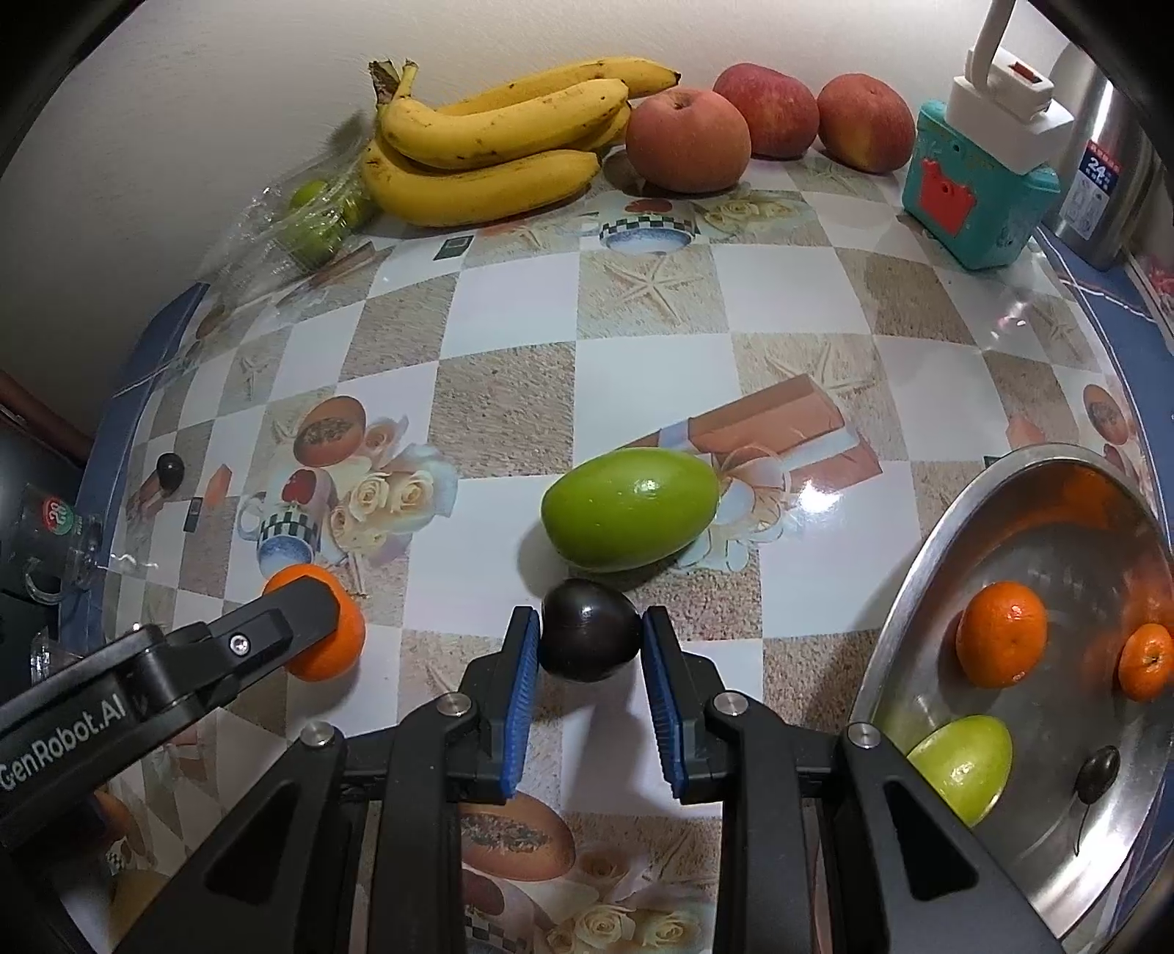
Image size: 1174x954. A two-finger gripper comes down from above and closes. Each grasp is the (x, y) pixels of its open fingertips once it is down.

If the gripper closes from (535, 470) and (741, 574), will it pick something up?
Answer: Yes

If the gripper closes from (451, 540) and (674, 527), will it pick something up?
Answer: No

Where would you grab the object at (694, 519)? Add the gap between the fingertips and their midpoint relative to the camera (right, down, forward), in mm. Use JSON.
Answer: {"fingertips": [[629, 444], [646, 604]], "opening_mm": 57, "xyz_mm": [18, 5, 149]}

